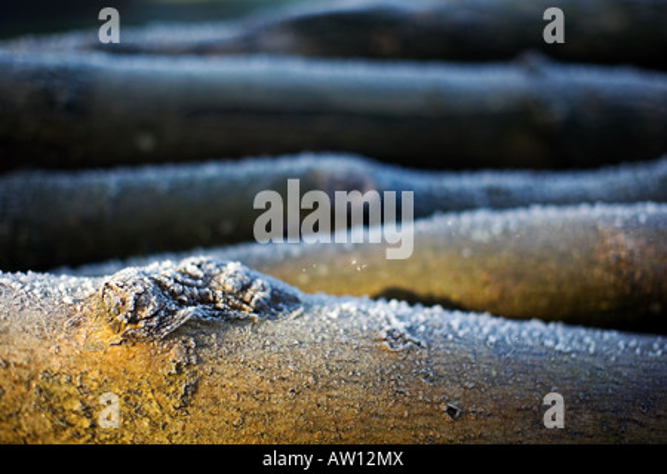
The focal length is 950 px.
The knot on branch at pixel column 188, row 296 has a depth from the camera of 284mm.
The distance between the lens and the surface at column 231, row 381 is 275mm.
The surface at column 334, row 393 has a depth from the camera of 277mm.
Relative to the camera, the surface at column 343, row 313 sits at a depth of 306mm.
